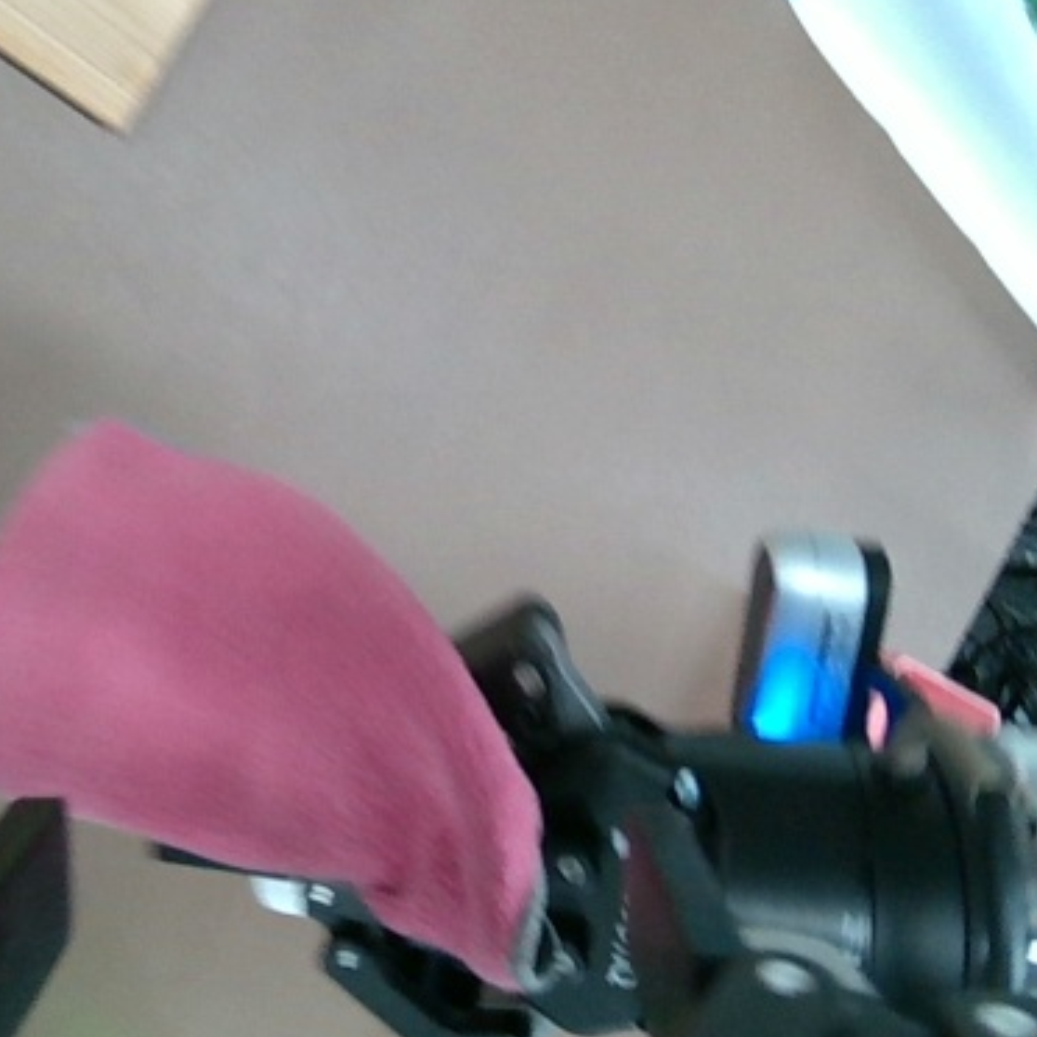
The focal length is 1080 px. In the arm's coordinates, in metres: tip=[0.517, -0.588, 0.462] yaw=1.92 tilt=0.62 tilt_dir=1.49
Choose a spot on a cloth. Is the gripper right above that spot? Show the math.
Cloth: at (213, 681)
Where the gripper would land: (261, 779)
Error right in the image: about -0.001 m
Error up in the image: about 0.012 m
Image right, in the arm's axes = (cos(yaw), sin(yaw)) = (cos(1.92), sin(1.92)) = (-0.342, 0.940)
Image up, in the arm's axes = (-sin(yaw), cos(yaw)) = (-0.940, -0.342)
Move = error right * image right + error up * image up = -0.001 * (-0.342, 0.940) + 0.012 * (-0.940, -0.342) = (-0.011, -0.005) m
Goal = tip + move = (0.517, -0.588) + (-0.011, -0.005) = (0.506, -0.593) m
Distance to move = sqrt((-0.011)^2 + (-0.005)^2) = 0.012 m
Lined up (within 0.02 m)? 0.012 < 0.02, so yes
